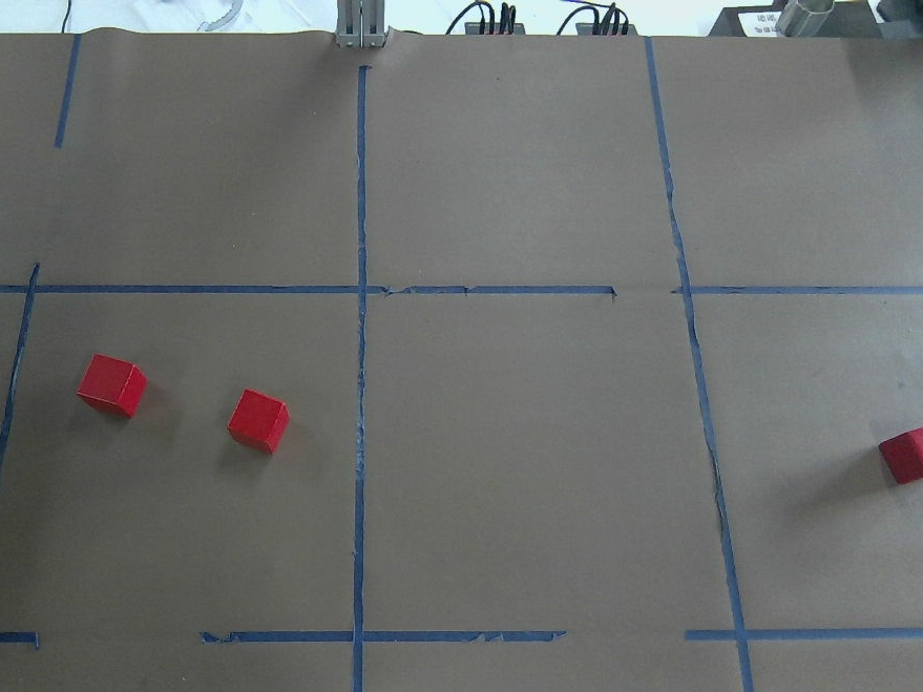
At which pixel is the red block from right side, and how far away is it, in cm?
(919, 455), 78.3 cm
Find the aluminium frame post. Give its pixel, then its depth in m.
(360, 23), 0.989 m
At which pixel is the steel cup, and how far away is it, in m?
(798, 18), 1.074 m
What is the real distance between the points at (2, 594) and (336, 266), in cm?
51.9
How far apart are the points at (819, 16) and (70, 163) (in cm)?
108.5
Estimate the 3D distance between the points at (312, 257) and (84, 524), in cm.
40.6
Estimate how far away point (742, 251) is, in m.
0.925
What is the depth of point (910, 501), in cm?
81.5
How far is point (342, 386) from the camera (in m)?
0.854
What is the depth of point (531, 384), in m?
0.859
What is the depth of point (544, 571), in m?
0.786
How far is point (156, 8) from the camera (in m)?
1.195
